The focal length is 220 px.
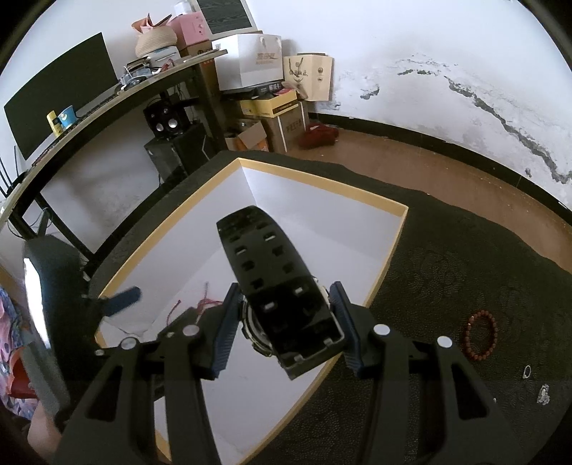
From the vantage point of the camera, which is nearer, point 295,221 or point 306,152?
point 295,221

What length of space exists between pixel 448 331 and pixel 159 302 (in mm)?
394

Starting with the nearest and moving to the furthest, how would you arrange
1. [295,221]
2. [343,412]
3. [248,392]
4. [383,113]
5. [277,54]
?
[343,412]
[248,392]
[295,221]
[277,54]
[383,113]

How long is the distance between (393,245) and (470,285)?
0.186 meters

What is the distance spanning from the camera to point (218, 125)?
858 millimetres

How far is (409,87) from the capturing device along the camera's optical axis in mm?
961

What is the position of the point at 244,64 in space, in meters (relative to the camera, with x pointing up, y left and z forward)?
(0.938, 0.238, 0.917)

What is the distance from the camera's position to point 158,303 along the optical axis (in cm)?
27.0

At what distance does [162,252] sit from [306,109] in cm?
141.4

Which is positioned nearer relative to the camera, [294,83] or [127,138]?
[127,138]

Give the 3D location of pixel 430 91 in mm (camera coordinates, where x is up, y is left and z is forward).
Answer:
(861, -860, 888)

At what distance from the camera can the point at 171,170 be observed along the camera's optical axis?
1.043m

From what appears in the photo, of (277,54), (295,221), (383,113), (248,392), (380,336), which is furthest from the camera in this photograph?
(383,113)

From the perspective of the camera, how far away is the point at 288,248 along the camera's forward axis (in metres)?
0.111

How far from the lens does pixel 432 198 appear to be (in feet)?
1.106

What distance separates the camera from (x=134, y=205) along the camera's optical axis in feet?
3.686

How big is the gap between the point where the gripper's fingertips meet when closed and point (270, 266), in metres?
0.034

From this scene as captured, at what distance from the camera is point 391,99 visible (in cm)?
109.7

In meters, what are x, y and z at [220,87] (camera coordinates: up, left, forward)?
(0.876, 0.399, 1.043)

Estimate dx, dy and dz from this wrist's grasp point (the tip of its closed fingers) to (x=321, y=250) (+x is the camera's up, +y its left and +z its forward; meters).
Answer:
(0.015, -0.046, 0.172)

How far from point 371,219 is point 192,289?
0.263 m

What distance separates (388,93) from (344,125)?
0.442 meters

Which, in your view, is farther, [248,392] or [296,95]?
[296,95]

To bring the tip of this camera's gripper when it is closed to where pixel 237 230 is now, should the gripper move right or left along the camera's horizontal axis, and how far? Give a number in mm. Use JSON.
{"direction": "left", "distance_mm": 30}

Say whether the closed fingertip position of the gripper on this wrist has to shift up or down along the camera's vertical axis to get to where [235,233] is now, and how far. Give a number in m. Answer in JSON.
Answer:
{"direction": "up", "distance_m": 0.037}

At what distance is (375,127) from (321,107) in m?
0.443

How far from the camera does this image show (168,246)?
10.20 inches
